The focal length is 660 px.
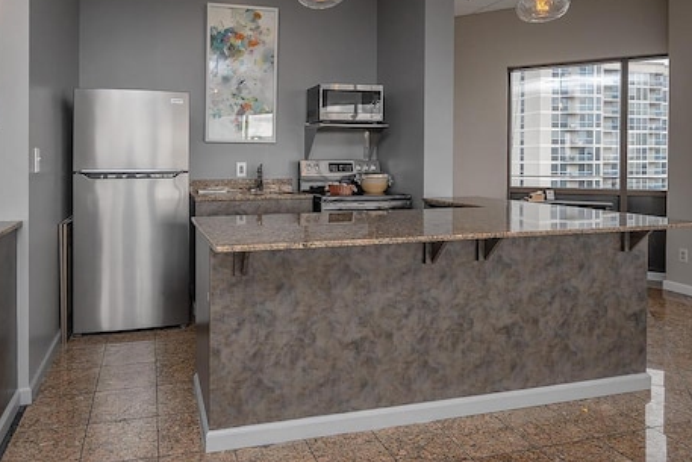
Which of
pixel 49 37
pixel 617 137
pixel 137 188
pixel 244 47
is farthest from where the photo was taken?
pixel 617 137

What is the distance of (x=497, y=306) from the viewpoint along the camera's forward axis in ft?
9.87

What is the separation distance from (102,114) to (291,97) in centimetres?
168

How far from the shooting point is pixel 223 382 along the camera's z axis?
104 inches

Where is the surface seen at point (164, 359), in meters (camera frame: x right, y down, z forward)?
(-1.03, 0.73, 3.85)

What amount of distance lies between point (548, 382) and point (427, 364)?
0.65 meters

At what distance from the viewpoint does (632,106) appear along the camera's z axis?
6.23 meters

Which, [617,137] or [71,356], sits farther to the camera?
[617,137]

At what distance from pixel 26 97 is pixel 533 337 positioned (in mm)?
2558

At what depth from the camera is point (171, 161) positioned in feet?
14.7

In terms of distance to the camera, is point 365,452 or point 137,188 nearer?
point 365,452

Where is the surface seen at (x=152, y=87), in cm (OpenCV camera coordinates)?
(-152, -113, 522)

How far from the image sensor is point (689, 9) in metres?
5.38

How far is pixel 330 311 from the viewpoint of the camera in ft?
9.06

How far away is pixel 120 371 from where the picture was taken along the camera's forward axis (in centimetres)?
364

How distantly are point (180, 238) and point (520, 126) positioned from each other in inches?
153

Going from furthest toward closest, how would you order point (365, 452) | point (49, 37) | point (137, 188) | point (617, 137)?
point (617, 137), point (137, 188), point (49, 37), point (365, 452)

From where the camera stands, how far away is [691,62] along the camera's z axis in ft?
17.8

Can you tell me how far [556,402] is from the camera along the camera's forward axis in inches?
122

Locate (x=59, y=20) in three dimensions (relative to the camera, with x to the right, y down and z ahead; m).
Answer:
(-1.73, -1.28, 4.04)

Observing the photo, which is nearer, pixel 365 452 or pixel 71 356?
pixel 365 452

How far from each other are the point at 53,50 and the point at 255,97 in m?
1.83

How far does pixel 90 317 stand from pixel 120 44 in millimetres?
2113
